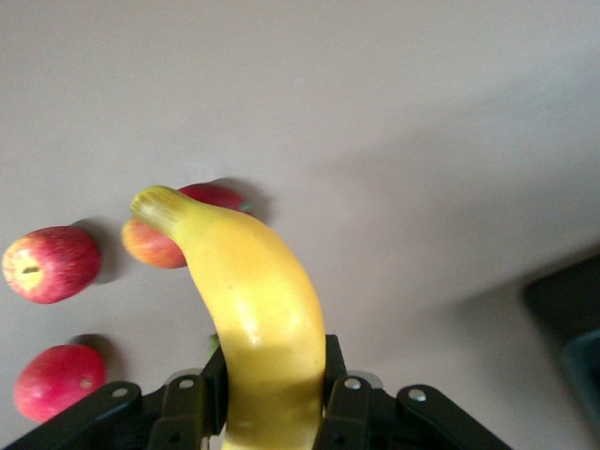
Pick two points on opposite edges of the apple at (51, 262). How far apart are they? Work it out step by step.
True size ≈ 6.6 cm
Edges: (35, 231), (68, 296)
Size in the image = √((68 - 35)² + (296 - 231)²) = 73 px
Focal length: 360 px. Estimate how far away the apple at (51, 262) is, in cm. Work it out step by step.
Distance from the camera = focal length · true size / size in the image = 360 · 6.6 / 73 = 32.5 cm
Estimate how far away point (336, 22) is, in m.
0.298
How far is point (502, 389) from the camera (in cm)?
33.9
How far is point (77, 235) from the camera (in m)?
0.352
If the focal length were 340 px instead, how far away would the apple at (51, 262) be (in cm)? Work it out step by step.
Distance from the camera = focal length · true size / size in the image = 340 · 6.6 / 73 = 30.7 cm
